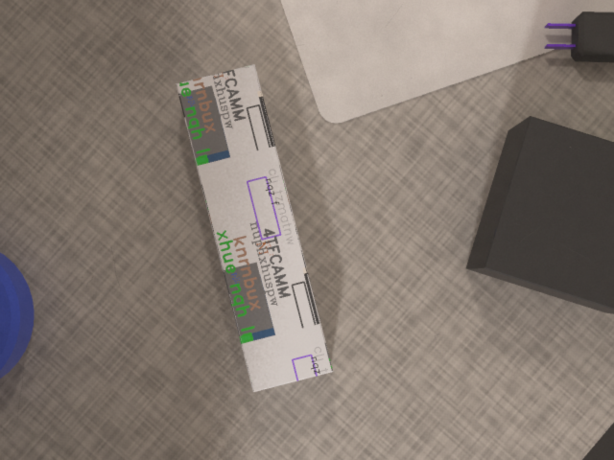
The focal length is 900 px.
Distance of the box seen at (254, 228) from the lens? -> 0.512 metres
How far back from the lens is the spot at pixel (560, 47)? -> 0.545 metres
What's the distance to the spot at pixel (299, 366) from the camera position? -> 0.509 metres
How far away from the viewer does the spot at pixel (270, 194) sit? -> 0.513 metres
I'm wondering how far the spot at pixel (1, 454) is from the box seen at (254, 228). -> 0.210 metres
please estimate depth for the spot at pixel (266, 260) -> 0.511 metres
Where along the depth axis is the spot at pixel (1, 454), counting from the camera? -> 0.544 metres
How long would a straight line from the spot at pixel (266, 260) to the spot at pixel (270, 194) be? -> 0.038 metres
